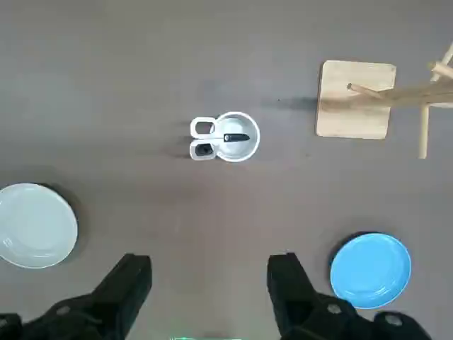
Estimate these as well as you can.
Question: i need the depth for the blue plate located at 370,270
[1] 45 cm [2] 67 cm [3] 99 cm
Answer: [2]

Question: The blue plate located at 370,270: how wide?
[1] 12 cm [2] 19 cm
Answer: [2]

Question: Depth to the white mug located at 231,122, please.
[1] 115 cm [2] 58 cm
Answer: [2]

